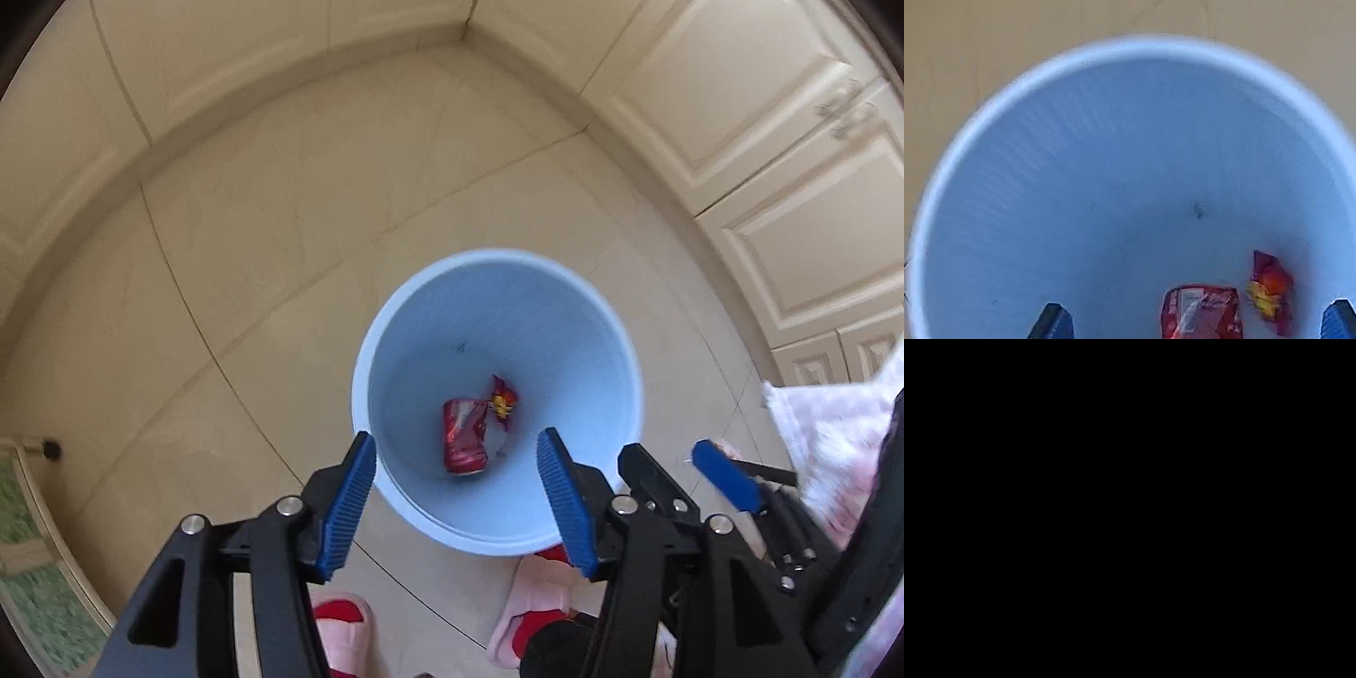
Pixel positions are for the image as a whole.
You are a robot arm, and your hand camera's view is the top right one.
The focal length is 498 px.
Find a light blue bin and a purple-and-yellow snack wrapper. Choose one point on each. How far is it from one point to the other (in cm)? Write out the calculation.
Light blue bin: at (971, 188), depth ~ 26.8 cm
Purple-and-yellow snack wrapper: at (1271, 295), depth ~ 42.7 cm
Offset in the image plane ~ 21.8 cm
Depth offset = 42.7 - 26.8 = 15.9 cm
Straight-line distance = sqrt(offset in the image plane**2 + depth offset**2) = sqrt(21.8**2 + 15.9**2) = 27.0 cm
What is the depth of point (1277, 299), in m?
0.426
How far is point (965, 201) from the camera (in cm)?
26.7
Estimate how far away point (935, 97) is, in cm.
58.6
